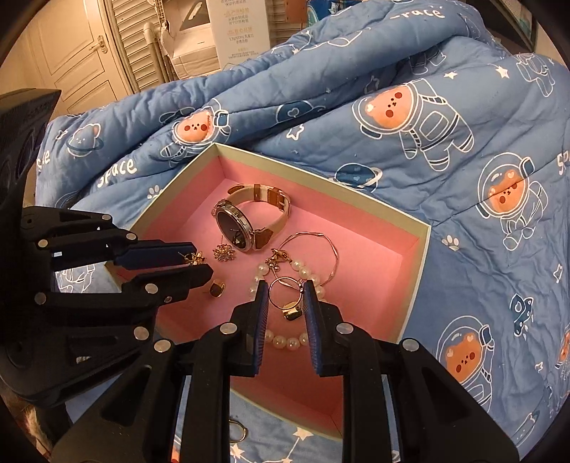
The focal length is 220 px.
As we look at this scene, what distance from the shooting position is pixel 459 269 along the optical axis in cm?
15.8

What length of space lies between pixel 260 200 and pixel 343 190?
0.08 m

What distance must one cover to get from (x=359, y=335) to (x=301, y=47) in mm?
326

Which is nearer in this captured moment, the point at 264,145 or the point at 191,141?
the point at 191,141

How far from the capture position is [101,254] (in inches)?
3.95

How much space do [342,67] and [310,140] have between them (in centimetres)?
8.5

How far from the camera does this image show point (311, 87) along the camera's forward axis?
17.8cm

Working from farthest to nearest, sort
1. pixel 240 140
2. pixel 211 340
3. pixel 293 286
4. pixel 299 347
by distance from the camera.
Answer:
pixel 240 140 → pixel 293 286 → pixel 299 347 → pixel 211 340

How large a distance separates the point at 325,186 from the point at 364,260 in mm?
69

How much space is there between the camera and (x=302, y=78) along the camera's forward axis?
0.564 feet

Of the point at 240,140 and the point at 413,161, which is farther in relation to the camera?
the point at 240,140

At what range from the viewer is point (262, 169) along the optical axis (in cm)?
18.5

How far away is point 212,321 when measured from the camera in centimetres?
15.2

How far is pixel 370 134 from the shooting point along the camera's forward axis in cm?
17.5

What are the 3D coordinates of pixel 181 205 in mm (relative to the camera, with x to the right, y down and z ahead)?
(-95, -23, 185)

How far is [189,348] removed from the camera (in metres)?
0.07

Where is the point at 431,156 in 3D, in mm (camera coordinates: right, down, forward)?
(134, -67, 159)

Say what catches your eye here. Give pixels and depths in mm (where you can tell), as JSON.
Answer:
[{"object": "thin ring", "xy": [280, 294]}, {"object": "pearl bracelet", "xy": [285, 340]}, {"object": "blanket", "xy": [463, 250], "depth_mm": 164}]
